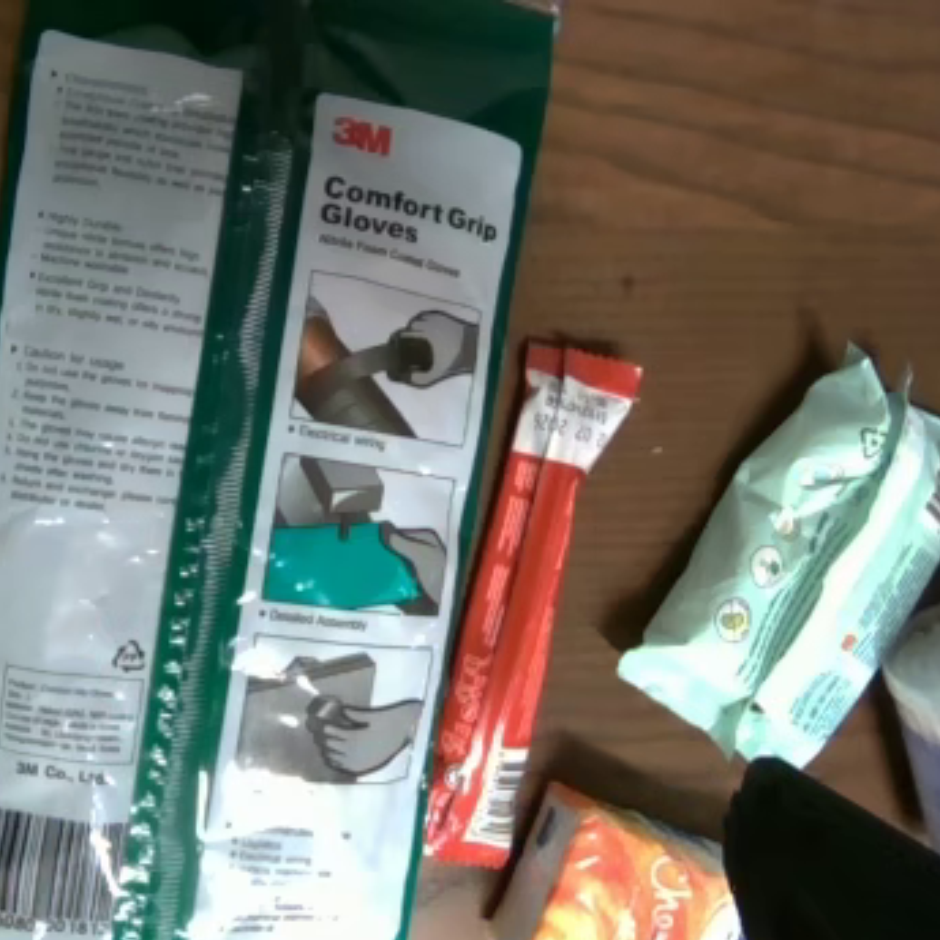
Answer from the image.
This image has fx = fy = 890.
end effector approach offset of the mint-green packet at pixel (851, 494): 162 millimetres
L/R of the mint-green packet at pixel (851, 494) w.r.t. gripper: right
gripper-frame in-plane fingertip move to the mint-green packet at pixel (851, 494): right by 144 millimetres / down by 43 millimetres
